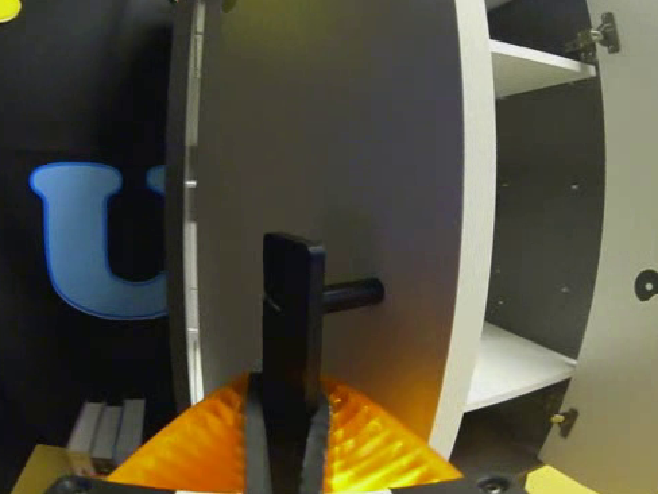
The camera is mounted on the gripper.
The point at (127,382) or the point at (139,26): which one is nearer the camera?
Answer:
point at (139,26)
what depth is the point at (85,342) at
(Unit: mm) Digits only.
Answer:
602
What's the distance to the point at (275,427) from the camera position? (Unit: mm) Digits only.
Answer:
115
